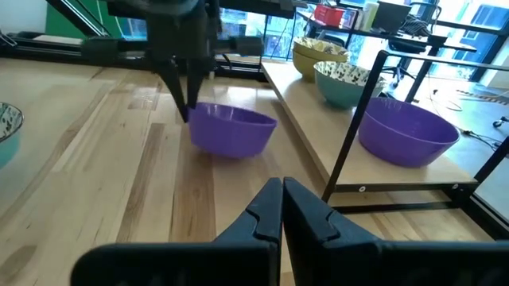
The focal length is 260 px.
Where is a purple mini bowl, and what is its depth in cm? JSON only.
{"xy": [231, 130], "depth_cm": 28.7}
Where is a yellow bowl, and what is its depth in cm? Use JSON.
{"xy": [305, 63], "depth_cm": 48.9}
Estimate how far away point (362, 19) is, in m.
2.091
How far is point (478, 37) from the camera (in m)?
3.578
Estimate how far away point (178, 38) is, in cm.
22.7
